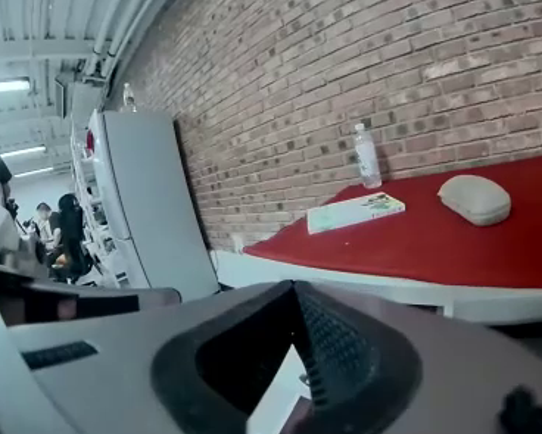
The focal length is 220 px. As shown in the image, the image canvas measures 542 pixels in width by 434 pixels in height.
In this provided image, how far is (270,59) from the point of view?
893 millimetres

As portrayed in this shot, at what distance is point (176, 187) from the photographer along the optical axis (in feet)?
5.162

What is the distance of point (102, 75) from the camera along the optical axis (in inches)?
82.43

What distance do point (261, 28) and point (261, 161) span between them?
0.693 meters

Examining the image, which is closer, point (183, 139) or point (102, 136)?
point (102, 136)

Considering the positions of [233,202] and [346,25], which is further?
[233,202]

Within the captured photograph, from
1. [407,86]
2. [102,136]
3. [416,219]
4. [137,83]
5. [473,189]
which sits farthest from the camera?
[137,83]

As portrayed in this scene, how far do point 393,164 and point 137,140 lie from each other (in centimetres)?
153.4

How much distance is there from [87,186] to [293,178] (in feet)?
10.036

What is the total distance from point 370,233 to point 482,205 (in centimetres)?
18.9

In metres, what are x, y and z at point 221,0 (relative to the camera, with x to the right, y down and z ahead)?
(-0.339, -1.264, 0.936)

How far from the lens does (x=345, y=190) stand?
77.9cm

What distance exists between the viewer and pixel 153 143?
4.710ft

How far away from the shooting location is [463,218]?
293mm

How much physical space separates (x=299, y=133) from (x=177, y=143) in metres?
1.164

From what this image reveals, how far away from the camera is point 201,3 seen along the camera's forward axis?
1044 mm

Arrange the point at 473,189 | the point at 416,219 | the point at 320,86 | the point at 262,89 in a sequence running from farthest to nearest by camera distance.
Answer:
the point at 262,89 > the point at 320,86 > the point at 416,219 > the point at 473,189

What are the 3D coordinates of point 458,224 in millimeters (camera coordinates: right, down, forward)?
(293, 25, 285)

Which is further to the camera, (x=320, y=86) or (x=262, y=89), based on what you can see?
(x=262, y=89)

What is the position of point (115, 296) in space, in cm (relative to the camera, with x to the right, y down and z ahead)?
(-9.8, 5.3, 12.9)

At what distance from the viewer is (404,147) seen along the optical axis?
2.254 ft

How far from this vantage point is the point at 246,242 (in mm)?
1482

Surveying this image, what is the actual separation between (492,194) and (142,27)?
2756 mm
